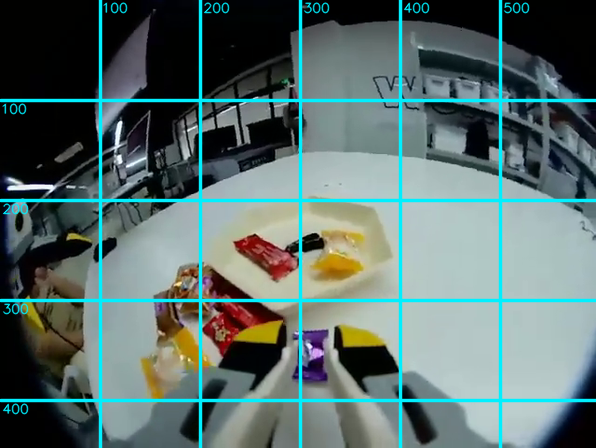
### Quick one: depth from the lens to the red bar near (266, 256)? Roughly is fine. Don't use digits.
Twenty-two centimetres

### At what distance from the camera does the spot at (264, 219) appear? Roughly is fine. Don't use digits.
Thirty centimetres

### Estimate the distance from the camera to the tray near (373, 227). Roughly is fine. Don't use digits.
Twenty-four centimetres

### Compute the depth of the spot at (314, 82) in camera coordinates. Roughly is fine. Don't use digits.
One hundred ninety-seven centimetres

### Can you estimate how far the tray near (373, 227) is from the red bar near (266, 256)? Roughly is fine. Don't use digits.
Fourteen centimetres

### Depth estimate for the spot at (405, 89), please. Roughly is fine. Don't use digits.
One hundred sixty-seven centimetres

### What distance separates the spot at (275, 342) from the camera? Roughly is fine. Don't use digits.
Eight centimetres

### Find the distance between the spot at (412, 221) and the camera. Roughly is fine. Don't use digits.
Twenty-nine centimetres

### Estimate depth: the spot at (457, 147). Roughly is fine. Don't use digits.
One hundred forty-six centimetres

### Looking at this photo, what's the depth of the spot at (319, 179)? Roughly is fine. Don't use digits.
Fifty-four centimetres

